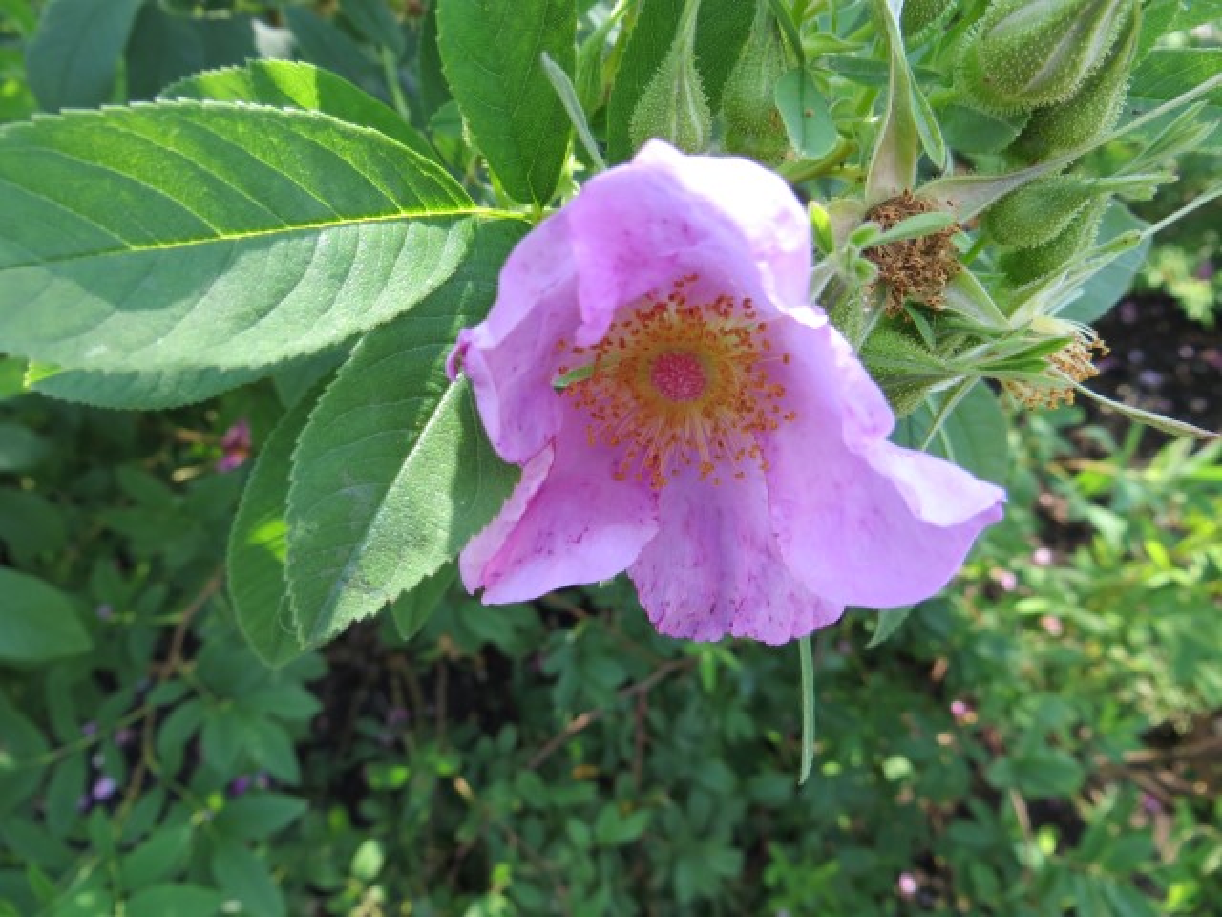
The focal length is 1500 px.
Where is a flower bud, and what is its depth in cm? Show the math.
Pixel: (1058, 205)
Edges: (984, 228), (1167, 172)
Size in the image = sqrt((1167 - 984)^2 + (228 - 172)^2) = 191 px
True size ≈ 1.8 cm
Distance from the camera = focal length * true size / size in the image = 1500 * 1.8 / 191 = 14.1 cm
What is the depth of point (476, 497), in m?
0.135
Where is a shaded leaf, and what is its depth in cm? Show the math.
Pixel: (396, 461)
Edges: (323, 637), (491, 224)
Size in the image = sqrt((491 - 323)^2 + (637 - 224)^2) = 446 px
True size ≈ 4.0 cm
Distance from the camera = focal length * true size / size in the image = 1500 * 4.0 / 446 = 13.5 cm
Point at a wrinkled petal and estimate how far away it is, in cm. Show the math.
Pixel: (623, 272)
Edges: (451, 371), (776, 176)
Size in the image = sqrt((776 - 451)^2 + (371 - 176)^2) = 379 px
True size ≈ 3.2 cm
Distance from the camera = focal length * true size / size in the image = 1500 * 3.2 / 379 = 12.7 cm
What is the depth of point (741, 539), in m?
0.151
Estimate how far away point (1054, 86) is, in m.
0.133
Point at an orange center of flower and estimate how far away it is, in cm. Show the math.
Pixel: (680, 388)
Edges: (564, 396), (787, 362)
Size in the image = sqrt((787 - 564)^2 + (396 - 362)^2) = 226 px
True size ≈ 2.3 cm
Distance from the camera = focal length * true size / size in the image = 1500 * 2.3 / 226 = 15.3 cm
